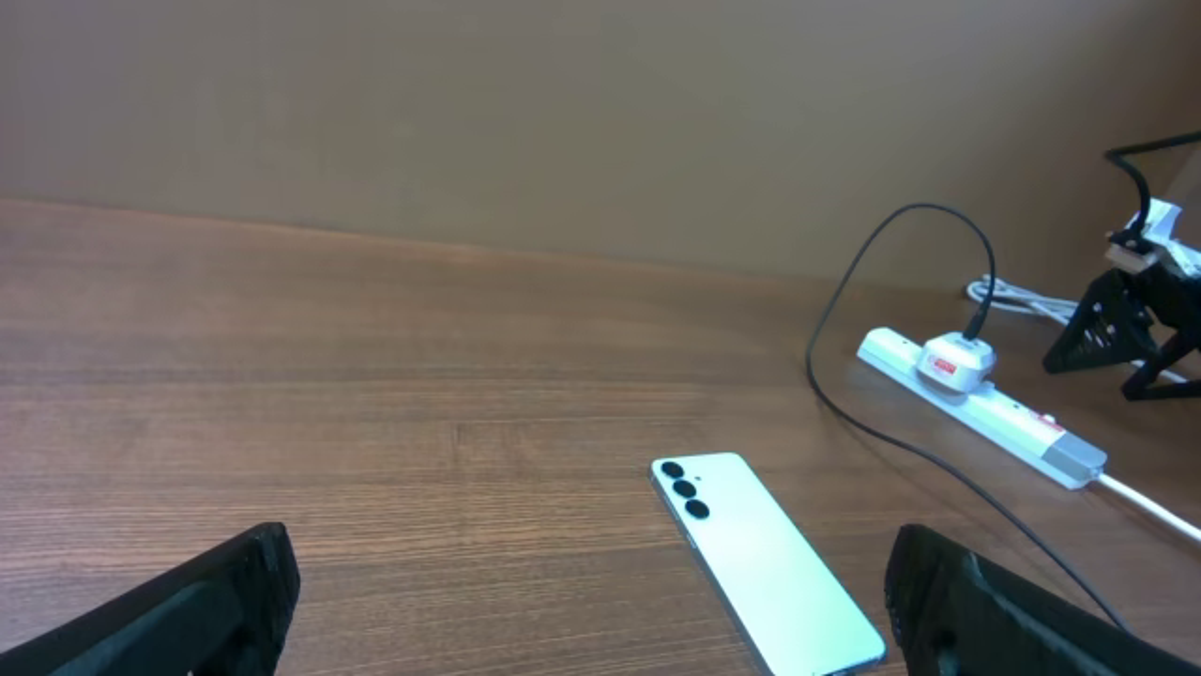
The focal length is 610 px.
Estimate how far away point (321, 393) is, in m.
0.373
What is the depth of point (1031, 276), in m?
0.862
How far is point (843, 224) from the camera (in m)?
0.729
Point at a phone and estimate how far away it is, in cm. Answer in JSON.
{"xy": [802, 622], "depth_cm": 30.0}
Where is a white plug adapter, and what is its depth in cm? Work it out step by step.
Location: (957, 359)
Edge pixels: (943, 386), (966, 340)
Size in pixels = √((966 - 943)² + (386 - 340)²) = 51 px
Actual size ≈ 4.4 cm
Distance = focal length × actual size / size in pixels = 610 × 4.4 / 51 = 52.6 cm
